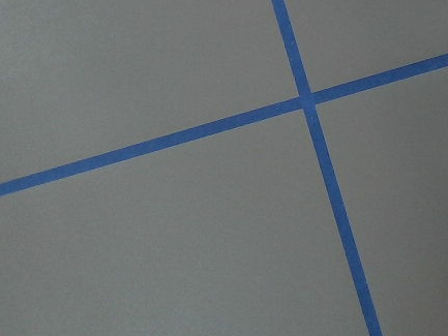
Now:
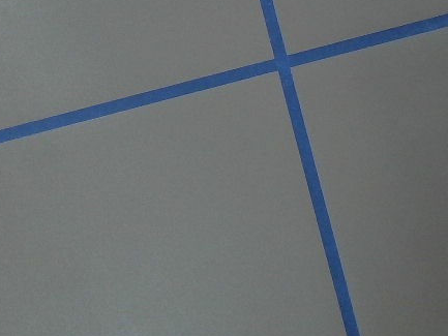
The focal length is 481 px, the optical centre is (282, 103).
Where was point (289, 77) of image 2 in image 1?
[314, 114]
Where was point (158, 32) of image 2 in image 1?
[186, 74]
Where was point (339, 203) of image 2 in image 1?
[368, 237]
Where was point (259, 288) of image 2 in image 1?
[291, 324]
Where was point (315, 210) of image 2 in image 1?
[344, 245]
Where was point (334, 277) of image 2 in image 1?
[365, 312]
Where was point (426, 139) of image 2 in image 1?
out of view
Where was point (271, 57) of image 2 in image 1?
[296, 95]
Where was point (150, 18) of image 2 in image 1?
[177, 60]
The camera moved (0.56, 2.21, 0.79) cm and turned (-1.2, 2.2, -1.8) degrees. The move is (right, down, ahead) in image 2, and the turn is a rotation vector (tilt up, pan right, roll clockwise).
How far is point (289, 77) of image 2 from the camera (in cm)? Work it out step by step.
Same point in image 1: (314, 114)
Lens distortion: small
Without the rotation = (314, 114) rotated by (1.2, -2.2, 1.8) degrees = (295, 105)
Shift in y = 105 - 77 = 28 px
Pixels from centre = 105 - 103 = 2 px
Depth = (focal length × move down - pixels from centre × move ahead) / shift = (481 × 2.21 - 2 × 0.79) / 28 = (1063.01 - 1.58) / 28 = 1061.43 / 28 = 37.9 cm
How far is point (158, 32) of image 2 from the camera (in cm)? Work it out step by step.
Same point in image 1: (186, 74)
Lens distortion: small
Without the rotation = (186, 74) rotated by (1.2, -2.2, 1.8) degrees = (168, 60)
Shift in y = 60 - 32 = 28 px
Pixels from centre = 60 - 103 = -43 px
Depth = (focal length × move down - pixels from centre × move ahead) / shift = (481 × 2.21 - (-43) × 0.79) / 28 = (1063.01 - (-33.97)) / 28 = 1096.98 / 28 = 39.2 cm
